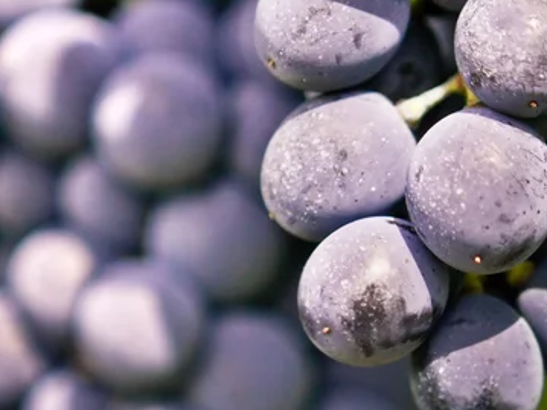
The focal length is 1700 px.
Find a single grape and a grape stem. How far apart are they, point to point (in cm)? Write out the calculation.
Single grape: at (482, 191), depth: about 16.0 cm
Grape stem: at (428, 99), depth: about 17.7 cm
Gap across the image: about 0.9 cm
Depth gap = 17.7 - 16.0 = 1.7 cm
Distance = sqrt(gap across the image^2 + depth gap^2) = sqrt(0.9^2 + 1.7^2) = 1.9 cm
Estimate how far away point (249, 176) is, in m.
0.218
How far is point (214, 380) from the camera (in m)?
0.217
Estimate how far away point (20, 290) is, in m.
0.229
